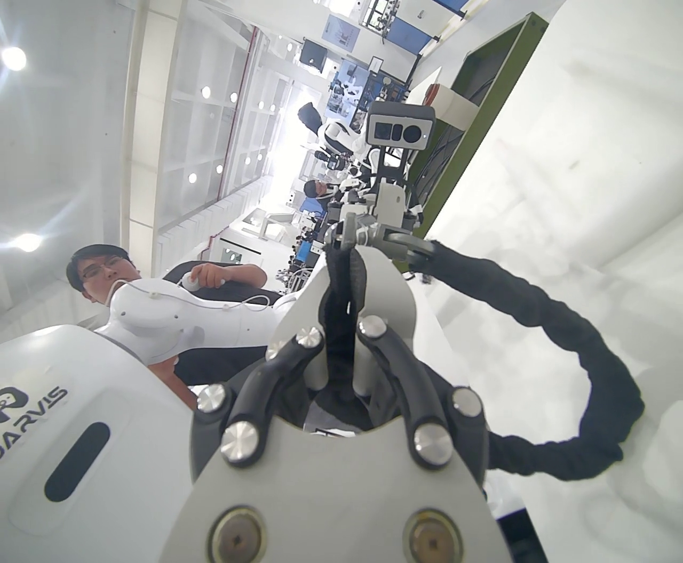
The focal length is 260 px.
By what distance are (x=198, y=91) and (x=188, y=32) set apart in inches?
36.66

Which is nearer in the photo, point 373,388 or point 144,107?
point 373,388

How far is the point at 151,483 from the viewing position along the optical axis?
0.235m

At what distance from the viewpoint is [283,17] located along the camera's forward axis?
4187 millimetres

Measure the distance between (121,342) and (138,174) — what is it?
4.656m

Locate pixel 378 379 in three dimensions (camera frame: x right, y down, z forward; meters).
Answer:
(0.013, 0.035, 0.084)

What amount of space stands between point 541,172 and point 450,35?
516.5cm

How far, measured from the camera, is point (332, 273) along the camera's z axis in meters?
0.118

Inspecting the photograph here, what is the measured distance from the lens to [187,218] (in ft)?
18.004

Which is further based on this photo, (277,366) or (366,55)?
(366,55)

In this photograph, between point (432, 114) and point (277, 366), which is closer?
point (277, 366)

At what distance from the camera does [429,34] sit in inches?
163.94

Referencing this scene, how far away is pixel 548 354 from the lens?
255 mm

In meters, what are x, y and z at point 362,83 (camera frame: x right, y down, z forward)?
(0.443, -3.440, 4.492)

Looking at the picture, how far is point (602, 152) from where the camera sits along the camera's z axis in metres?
0.250

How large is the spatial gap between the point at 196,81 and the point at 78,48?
2.095 m

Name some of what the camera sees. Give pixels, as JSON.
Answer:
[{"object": "black-sleeved chain", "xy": [565, 319]}]

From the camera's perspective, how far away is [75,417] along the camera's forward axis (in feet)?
0.698
